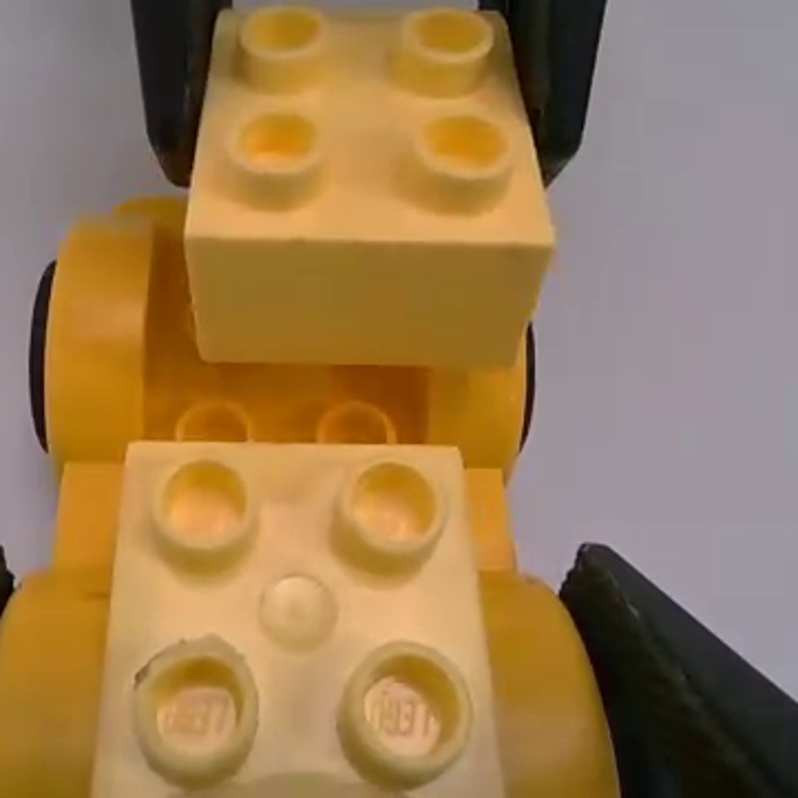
How wide do my fingers need to spread to hold the loose block at (368, 202) (cm)? Tell me briefly. Answer: Roughly 3.3 cm.
Which is closest to the camera between the fitted block at (301, 620) and the wheeled chassis? Tell me briefly. Answer: The fitted block is closest.
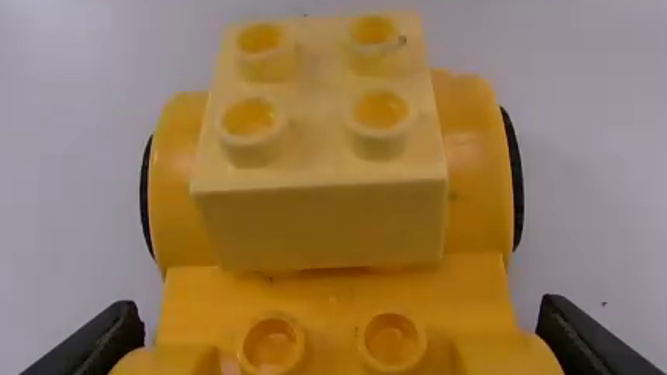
How wide do my fingers need to spread to hold the pale yellow block (cm)? Tell me briefly. Answer: Roughly 3.3 cm.
